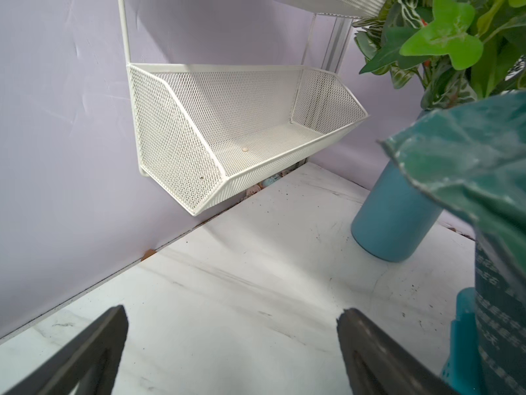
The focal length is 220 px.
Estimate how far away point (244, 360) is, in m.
0.234
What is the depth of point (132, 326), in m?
0.244
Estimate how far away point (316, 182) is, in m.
0.547
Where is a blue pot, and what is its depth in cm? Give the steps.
Pixel: (393, 219)
Endpoints: (367, 197), (423, 237)
Span in the image = sqrt((423 - 367)^2 + (237 - 197)^2) = 69 px
Actual span ≈ 10.2 cm
Depth = focal length * actual span / span in the image = 220 * 10.2 / 69 = 32.5 cm
